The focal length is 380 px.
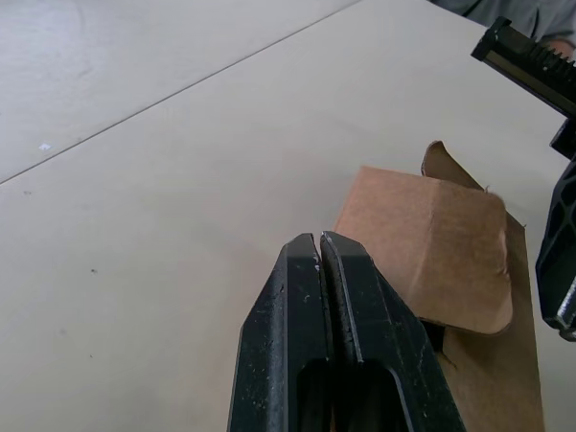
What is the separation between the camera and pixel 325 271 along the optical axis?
7.8 cm

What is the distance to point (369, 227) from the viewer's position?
118mm

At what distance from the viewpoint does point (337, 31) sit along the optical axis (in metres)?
0.379

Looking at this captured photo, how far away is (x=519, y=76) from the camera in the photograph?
13.9 cm

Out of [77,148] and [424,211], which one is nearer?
[424,211]

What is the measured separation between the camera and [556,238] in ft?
0.308

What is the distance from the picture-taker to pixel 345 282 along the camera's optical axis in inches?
2.71

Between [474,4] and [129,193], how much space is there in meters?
0.908

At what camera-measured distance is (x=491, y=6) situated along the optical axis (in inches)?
32.63

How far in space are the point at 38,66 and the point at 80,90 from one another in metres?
0.037

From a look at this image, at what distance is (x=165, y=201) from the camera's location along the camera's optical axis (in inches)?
7.58

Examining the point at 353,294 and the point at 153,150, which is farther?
the point at 153,150

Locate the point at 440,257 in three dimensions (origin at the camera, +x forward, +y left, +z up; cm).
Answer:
(10.4, -4.2, -1.1)

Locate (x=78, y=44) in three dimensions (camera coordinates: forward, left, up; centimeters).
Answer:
(27.0, 15.1, 12.4)

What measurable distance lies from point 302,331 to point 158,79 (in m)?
0.247

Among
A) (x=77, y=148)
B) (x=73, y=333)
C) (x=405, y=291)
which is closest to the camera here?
(x=405, y=291)

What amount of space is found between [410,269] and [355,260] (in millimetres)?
35

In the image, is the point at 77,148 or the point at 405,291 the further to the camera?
the point at 77,148

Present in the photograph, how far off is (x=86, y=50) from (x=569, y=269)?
0.304 meters

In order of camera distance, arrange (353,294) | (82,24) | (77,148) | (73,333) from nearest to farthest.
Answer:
(353,294)
(73,333)
(77,148)
(82,24)

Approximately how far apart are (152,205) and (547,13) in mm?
1063

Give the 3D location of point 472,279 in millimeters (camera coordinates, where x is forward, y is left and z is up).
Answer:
(101, -49, -17)

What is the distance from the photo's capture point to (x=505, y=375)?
0.096 metres
